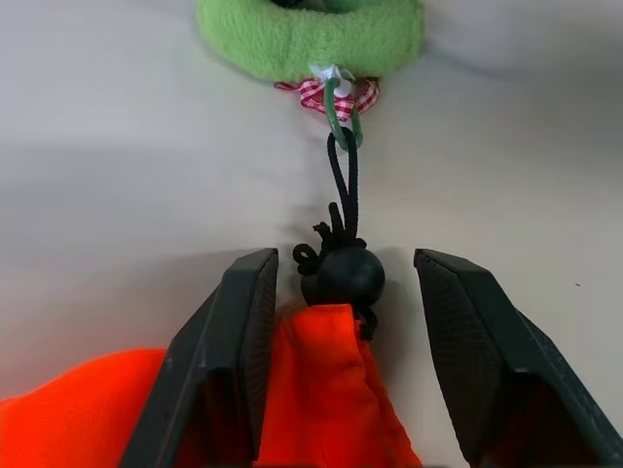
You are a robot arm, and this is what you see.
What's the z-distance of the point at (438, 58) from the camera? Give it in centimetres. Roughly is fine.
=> It's roughly 15 centimetres from the lens.
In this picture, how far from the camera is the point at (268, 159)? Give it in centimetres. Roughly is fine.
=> That's 12 centimetres.
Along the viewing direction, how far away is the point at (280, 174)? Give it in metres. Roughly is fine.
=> Close to 0.12 metres.
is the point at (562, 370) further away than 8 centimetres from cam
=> No.
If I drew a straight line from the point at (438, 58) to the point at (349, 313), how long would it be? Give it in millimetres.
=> 112 millimetres or so.
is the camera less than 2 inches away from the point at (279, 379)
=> No.
